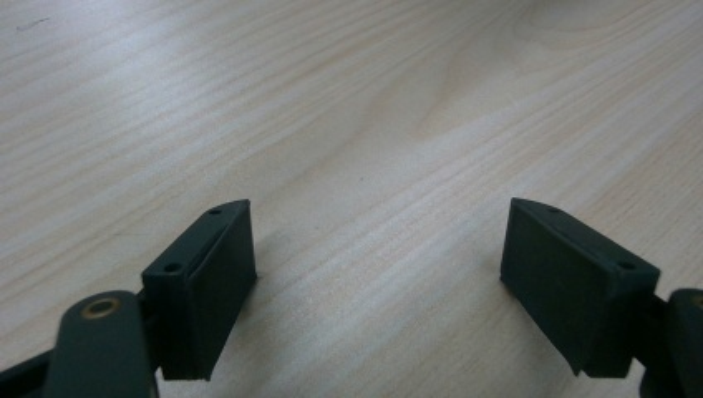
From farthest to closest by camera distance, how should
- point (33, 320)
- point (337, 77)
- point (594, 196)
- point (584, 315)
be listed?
point (337, 77) → point (594, 196) → point (33, 320) → point (584, 315)

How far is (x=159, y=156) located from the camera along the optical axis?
12.4cm

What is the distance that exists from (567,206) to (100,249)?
0.147m

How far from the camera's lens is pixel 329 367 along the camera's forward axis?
9.2cm

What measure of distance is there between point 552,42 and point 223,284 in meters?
0.170

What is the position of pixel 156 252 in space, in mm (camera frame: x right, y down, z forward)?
(-58, 16, 107)

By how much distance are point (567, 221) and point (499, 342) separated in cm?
4.0

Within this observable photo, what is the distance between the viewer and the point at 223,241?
75 mm

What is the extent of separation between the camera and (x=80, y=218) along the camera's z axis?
0.367 ft

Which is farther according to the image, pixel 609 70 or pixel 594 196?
pixel 609 70

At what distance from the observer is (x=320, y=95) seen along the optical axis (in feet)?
0.460

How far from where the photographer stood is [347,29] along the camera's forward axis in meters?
0.161

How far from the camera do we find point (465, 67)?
150mm

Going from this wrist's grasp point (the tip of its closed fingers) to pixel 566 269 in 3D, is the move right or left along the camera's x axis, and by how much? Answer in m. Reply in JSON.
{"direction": "right", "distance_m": 0.030}

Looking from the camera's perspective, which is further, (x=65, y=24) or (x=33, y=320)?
(x=65, y=24)

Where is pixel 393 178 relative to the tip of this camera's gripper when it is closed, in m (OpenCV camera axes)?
(0.004, -0.013, 0.009)

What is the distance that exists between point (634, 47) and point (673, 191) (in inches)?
3.05

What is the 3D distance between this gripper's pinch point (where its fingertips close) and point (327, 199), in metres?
0.019

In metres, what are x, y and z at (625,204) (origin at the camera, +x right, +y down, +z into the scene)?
(0.092, 0.002, 0.118)

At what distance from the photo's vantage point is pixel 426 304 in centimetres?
10.0

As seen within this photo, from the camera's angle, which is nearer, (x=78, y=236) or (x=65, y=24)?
(x=78, y=236)

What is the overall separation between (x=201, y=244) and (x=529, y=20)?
0.576 feet

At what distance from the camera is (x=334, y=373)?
3.57 inches

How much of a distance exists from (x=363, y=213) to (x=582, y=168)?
7.9 cm

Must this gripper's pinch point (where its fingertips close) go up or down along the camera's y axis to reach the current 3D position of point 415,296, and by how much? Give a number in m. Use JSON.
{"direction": "down", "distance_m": 0.021}

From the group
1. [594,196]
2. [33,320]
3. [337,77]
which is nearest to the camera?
[33,320]

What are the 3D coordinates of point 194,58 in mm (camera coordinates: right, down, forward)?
(-65, -58, 149)
